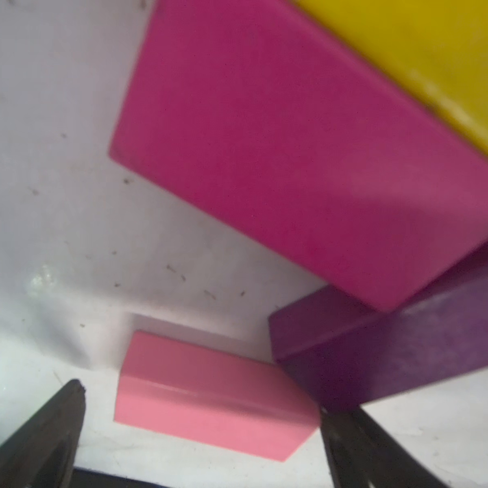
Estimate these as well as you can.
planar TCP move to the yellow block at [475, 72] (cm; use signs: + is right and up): 3.3, 9.0
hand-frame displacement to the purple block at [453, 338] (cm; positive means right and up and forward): 5.1, 4.6, -2.1
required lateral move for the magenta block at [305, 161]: right
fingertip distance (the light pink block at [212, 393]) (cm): 2.0
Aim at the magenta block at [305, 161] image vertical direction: up
